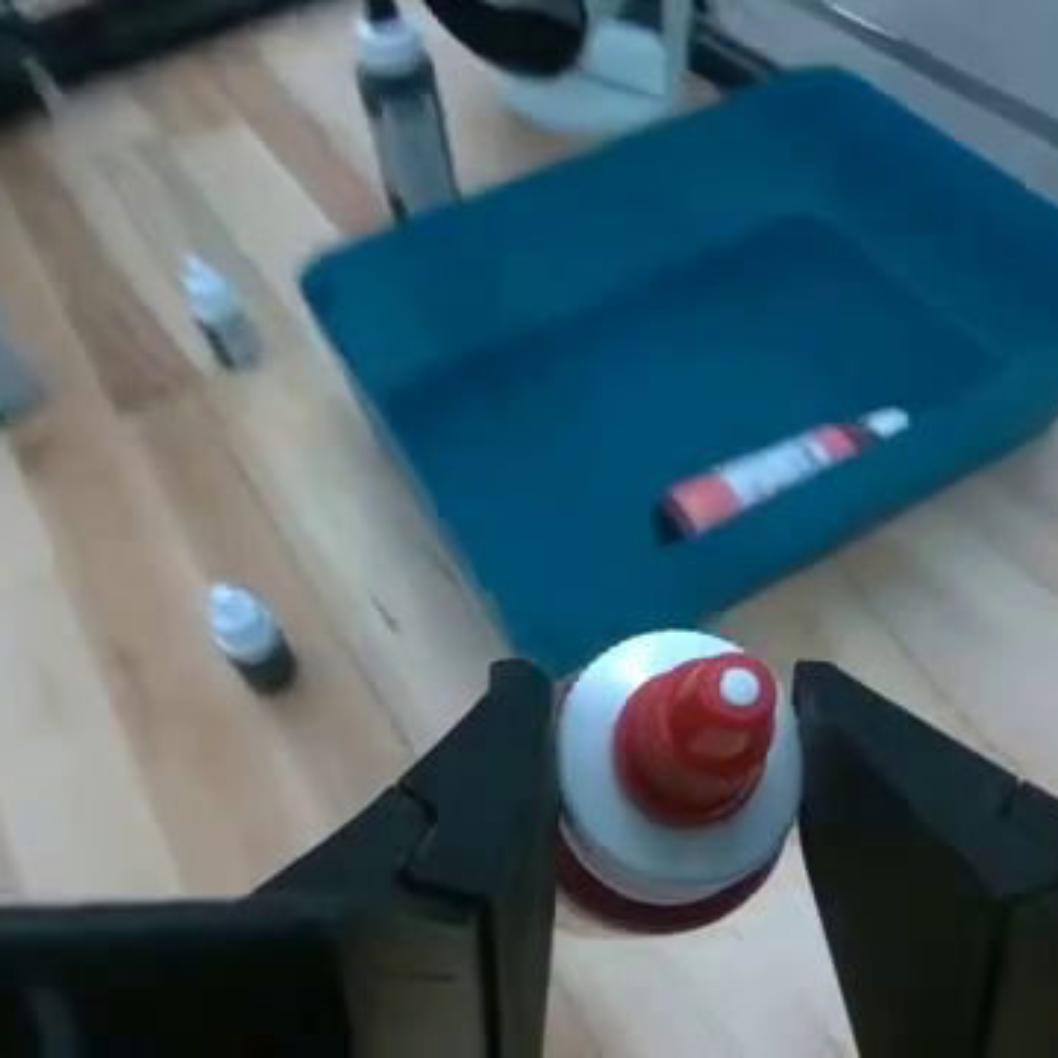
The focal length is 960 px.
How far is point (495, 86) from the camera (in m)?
0.55
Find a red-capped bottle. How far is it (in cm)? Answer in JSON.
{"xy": [674, 733], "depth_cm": 8.7}
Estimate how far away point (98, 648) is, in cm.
33.9
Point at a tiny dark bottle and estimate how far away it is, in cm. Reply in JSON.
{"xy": [248, 636], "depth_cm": 30.0}
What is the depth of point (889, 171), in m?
0.41
